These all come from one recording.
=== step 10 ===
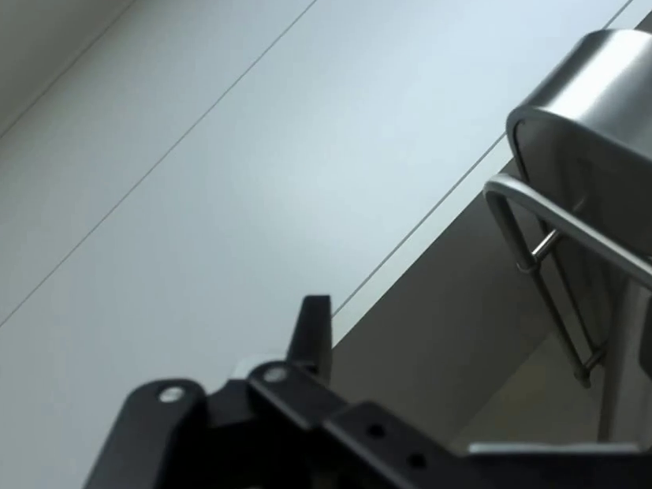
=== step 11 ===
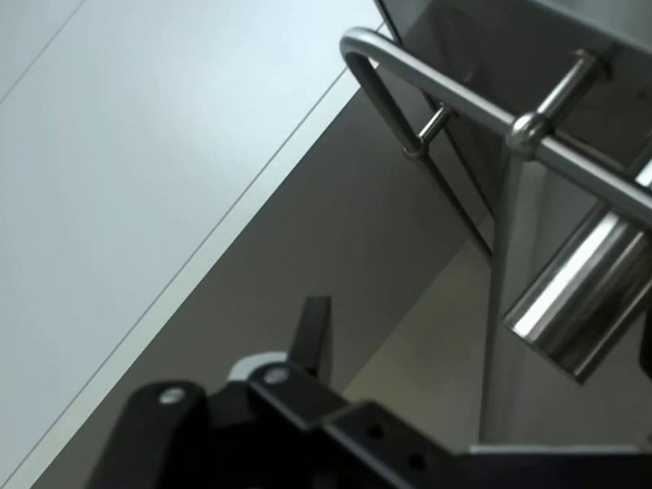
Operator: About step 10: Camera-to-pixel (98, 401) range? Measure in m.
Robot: about 0.519 metres
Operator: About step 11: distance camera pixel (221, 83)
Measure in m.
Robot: about 0.453 metres
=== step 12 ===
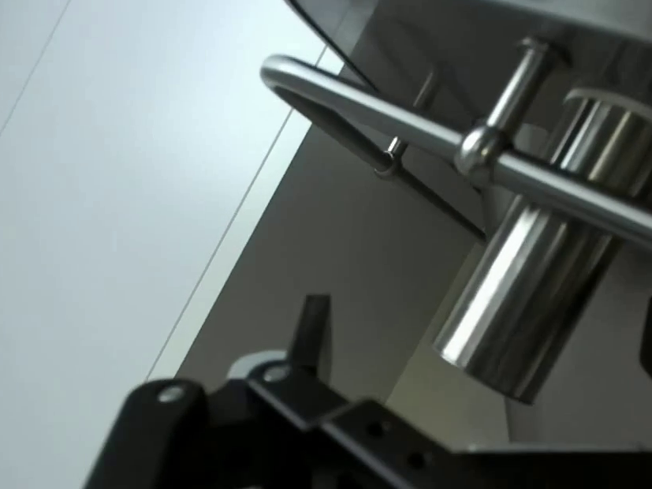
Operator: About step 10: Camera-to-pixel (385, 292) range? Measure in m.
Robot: about 0.422 metres
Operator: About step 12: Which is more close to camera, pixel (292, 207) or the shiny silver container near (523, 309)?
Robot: the shiny silver container near (523, 309)
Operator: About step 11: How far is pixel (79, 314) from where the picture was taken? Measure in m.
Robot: about 0.446 metres
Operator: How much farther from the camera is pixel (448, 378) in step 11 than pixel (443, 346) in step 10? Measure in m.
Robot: 0.142 metres
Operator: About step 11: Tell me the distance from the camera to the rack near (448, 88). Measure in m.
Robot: about 0.195 metres
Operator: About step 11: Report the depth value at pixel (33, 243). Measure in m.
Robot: about 0.492 metres
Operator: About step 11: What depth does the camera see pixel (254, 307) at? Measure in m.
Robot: about 0.461 metres
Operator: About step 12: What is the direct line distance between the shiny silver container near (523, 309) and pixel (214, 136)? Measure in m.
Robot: about 0.308 metres
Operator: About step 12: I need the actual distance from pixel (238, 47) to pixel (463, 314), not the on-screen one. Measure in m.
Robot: about 0.324 metres
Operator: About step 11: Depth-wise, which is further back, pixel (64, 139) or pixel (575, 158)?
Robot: pixel (64, 139)
